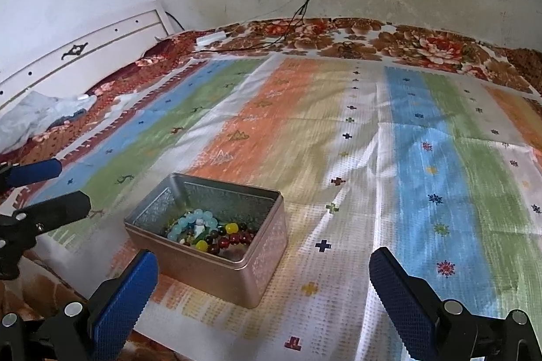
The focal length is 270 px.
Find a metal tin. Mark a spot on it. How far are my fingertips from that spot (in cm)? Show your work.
Where the fingertips would meet: pixel (270, 254), depth ≈ 12.9 cm
Metal tin: pixel (241, 281), depth ≈ 20.1 cm
Forward = object depth - fingertip depth = 20.1 - 12.9 = 7.2 cm
Right of the fingertips ≈ -2.2 cm
Down from the fingertips ≈ 4.3 cm
Distance = sqrt(forward^2 + right^2 + down^2) = sqrt(7.2^2 + (-2.2)^2 + 4.3^2) = 8.7 cm
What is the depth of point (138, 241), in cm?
24.3
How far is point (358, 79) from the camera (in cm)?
64.0
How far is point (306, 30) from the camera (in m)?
1.01
